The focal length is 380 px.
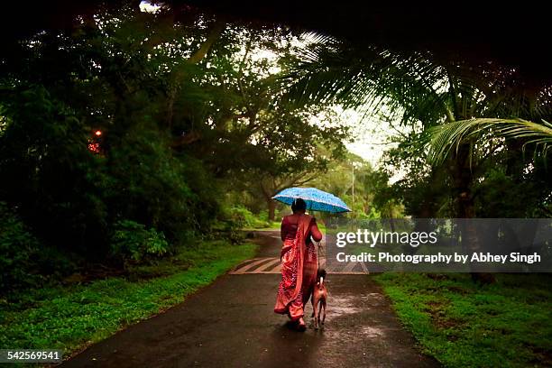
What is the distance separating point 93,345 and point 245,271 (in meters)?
6.80

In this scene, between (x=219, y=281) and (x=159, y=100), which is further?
(x=159, y=100)

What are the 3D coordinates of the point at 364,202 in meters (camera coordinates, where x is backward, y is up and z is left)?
(-47.88, -2.35, -11.29)

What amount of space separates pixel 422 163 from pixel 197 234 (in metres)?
9.47

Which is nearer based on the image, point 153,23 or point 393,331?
point 393,331

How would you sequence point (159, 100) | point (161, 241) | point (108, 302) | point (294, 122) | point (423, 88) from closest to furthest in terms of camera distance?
point (423, 88) < point (108, 302) < point (161, 241) < point (159, 100) < point (294, 122)

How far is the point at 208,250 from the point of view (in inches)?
651

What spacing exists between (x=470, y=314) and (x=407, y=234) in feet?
36.3

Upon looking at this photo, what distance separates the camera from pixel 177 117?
1631cm

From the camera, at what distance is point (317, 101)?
4324 mm

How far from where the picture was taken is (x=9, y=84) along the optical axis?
293 inches

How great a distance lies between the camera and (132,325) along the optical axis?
223 inches

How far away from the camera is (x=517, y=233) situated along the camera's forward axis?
479 inches

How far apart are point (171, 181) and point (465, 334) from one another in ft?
27.5

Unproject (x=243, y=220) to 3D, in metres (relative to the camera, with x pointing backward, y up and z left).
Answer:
(-30.78, -2.98, 2.69)

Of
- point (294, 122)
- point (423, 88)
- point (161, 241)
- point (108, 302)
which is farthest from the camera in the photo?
point (294, 122)

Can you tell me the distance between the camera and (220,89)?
15.9m

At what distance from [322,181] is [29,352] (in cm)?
4997

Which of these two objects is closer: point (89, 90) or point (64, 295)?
point (64, 295)

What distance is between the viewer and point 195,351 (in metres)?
4.54

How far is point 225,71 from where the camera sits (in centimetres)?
1454

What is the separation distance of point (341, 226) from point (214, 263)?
24.1m

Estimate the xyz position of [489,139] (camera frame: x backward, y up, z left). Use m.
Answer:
(-4.85, 0.57, -2.74)
